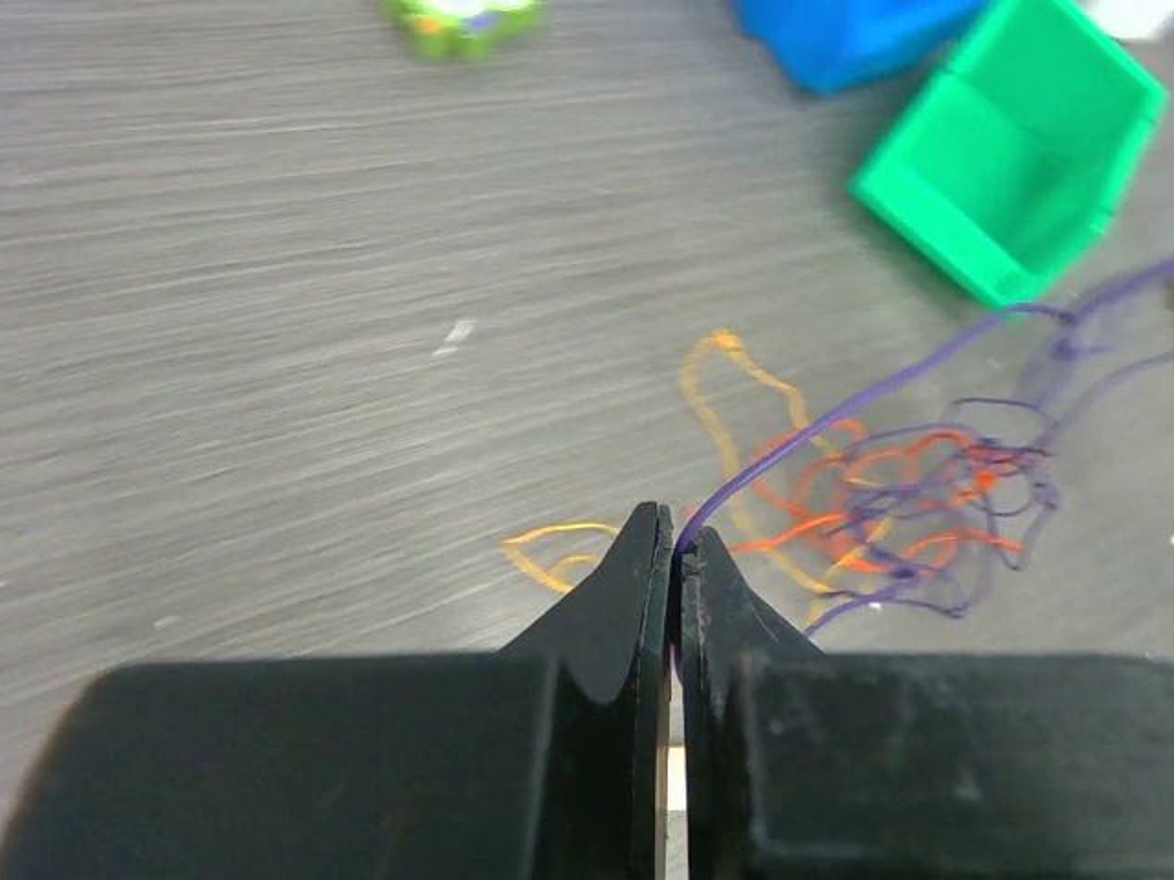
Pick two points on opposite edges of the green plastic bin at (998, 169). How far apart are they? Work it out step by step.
Real size: about 12.3 cm
Opposite edges: (934, 75), (1110, 219)
Size in pixels = sqrt((1110 - 934)^2 + (219 - 75)^2) = 227 px
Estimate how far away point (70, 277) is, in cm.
31.2
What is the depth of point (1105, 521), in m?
0.471
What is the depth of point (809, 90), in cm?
48.4
